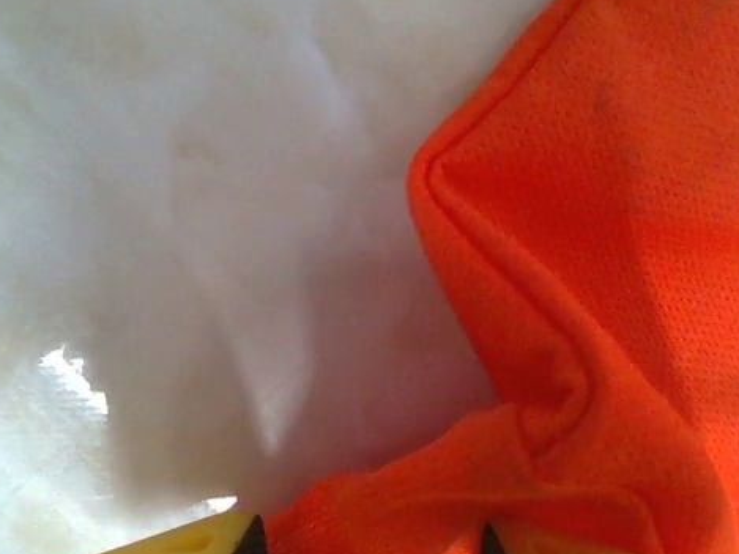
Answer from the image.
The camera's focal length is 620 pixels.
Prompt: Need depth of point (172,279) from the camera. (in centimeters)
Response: 8.8 cm

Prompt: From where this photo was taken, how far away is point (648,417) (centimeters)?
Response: 8.5 cm

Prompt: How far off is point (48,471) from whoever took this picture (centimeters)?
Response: 9.2 cm

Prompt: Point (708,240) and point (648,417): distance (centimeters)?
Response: 2.9 cm

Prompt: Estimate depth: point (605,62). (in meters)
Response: 0.086 m

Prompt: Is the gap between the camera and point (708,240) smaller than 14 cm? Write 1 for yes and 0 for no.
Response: 1

